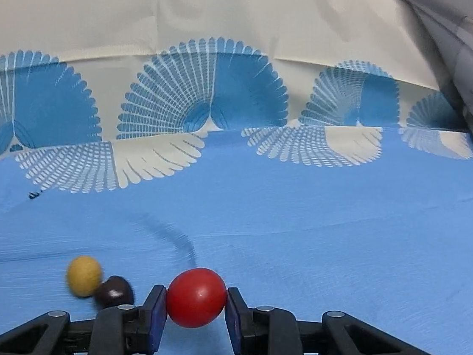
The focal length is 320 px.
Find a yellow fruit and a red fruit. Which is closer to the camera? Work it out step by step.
Yellow fruit: pixel (83, 274), depth ≈ 20.7 cm
Red fruit: pixel (197, 297), depth ≈ 13.2 cm
Comparison: 13.2 < 20.7
Answer: red fruit
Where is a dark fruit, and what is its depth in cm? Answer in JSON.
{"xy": [114, 290], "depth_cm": 19.6}
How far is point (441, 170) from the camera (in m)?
0.39
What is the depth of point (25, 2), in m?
0.34
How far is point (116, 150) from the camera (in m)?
0.39
